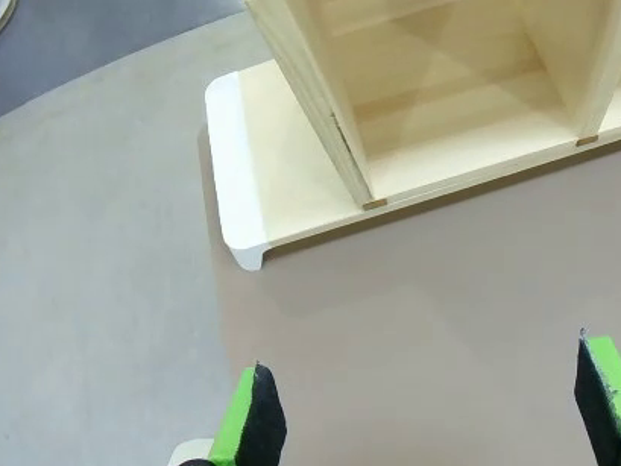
estimated depth of the surface at (325, 346) ... 49 centimeters
the surface at (492, 195) z distance from camera ... 49 centimeters
the surface at (225, 135) distance from lens ... 53 centimeters
greater camera distance (the surface at (11, 126), the surface at (330, 146)) ... the surface at (11, 126)
